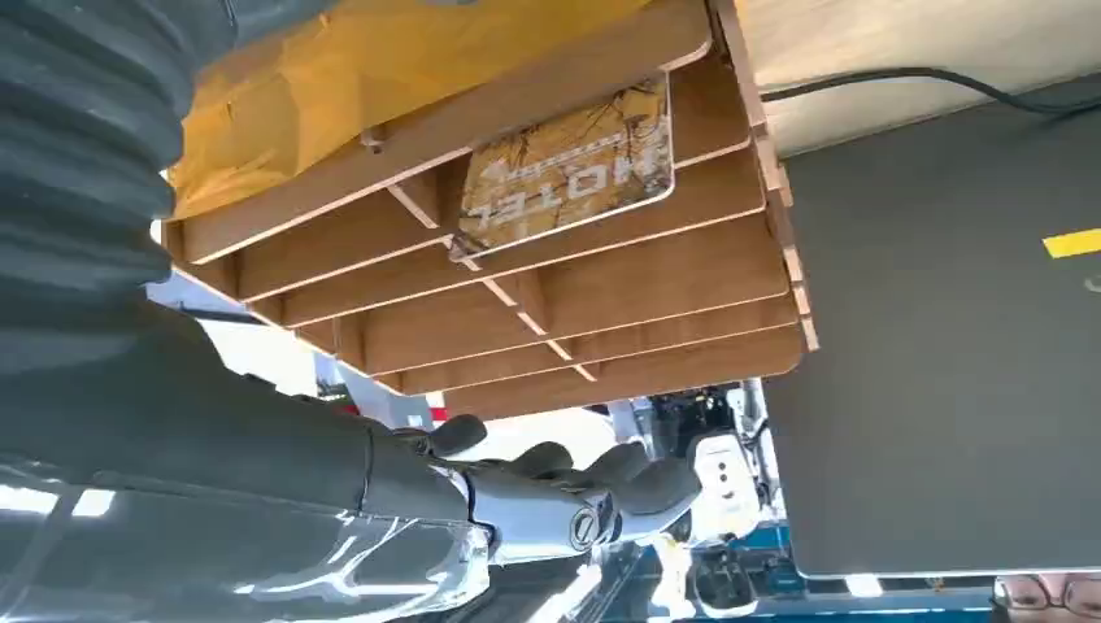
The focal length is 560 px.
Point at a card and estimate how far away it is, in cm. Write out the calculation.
Pixel: (573, 168)
Opposite edges: (458, 217), (670, 130)
Span in the image = √((670 − 458)² + (217 − 130)²) = 229 px
Physical span ≈ 5.3 cm
Depth = focal length × physical span ÷ span in the image = 560 × 5.3 ÷ 229 = 13.0 cm
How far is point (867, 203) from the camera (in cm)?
31.2
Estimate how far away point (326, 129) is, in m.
0.172
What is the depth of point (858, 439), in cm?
25.6
